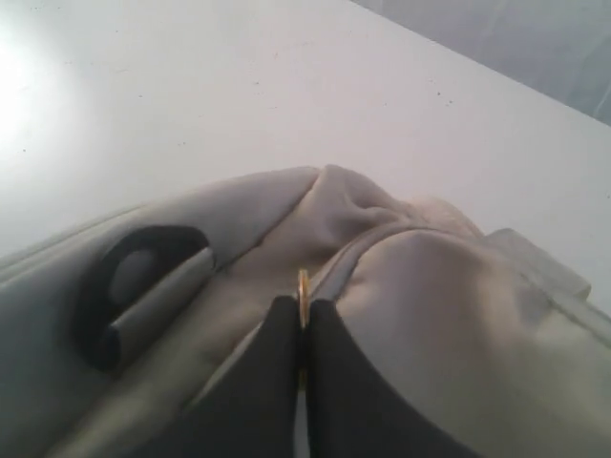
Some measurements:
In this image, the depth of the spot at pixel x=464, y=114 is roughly 0.455 m.
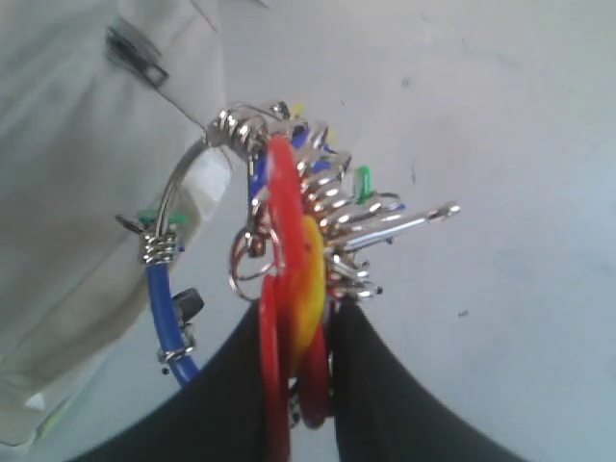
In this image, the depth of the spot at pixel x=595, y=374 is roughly 0.325 m.
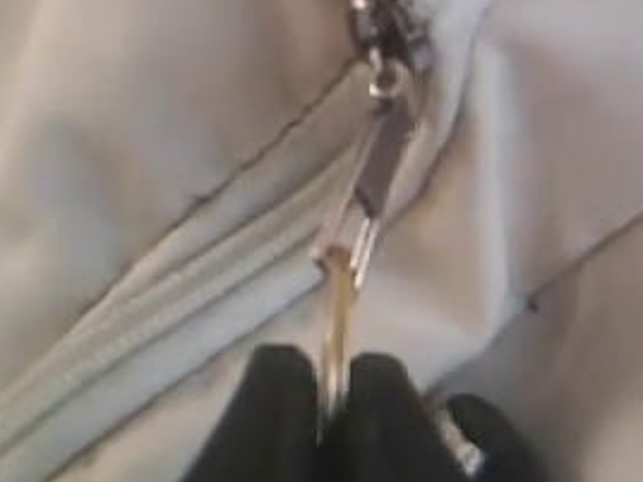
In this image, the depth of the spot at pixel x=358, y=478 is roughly 0.094 m.
